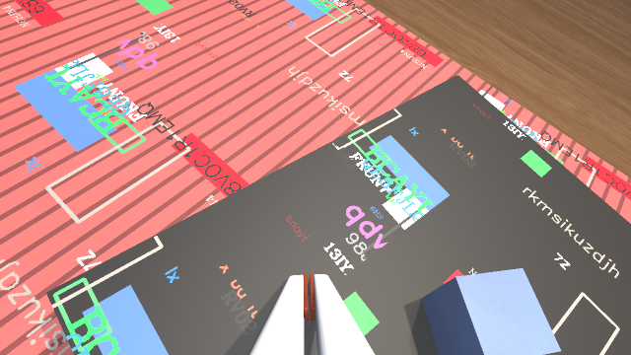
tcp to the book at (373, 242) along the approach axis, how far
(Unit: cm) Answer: 1.7 cm ahead.
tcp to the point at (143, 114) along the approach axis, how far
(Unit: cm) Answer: 8.4 cm ahead.
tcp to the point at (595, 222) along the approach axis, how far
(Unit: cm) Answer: 4.2 cm ahead.
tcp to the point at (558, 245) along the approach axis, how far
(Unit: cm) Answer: 3.0 cm ahead.
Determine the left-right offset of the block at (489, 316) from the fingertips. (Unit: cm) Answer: 5.7 cm right, roughly.
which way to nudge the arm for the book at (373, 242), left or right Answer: Right.
